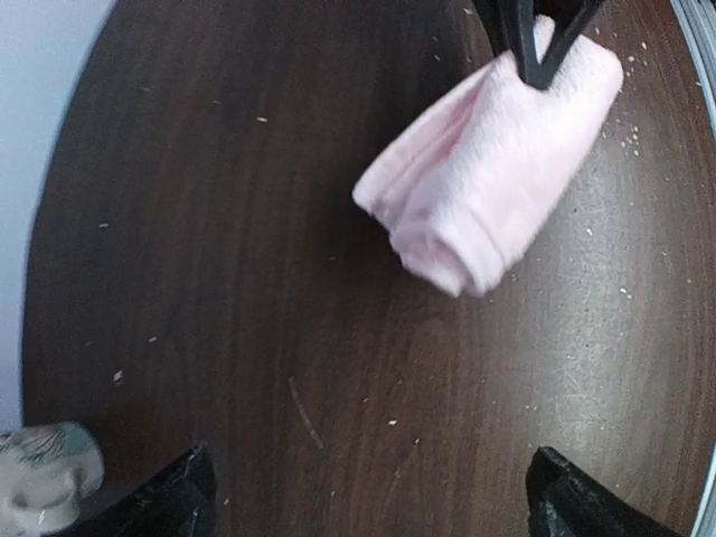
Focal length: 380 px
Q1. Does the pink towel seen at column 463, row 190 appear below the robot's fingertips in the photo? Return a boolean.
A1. False.

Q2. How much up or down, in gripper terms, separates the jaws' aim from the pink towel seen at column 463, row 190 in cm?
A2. Roughly 5.8cm up.

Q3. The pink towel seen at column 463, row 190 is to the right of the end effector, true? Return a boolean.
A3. True

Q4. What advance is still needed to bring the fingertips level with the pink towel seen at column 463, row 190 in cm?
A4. About 9.4cm.

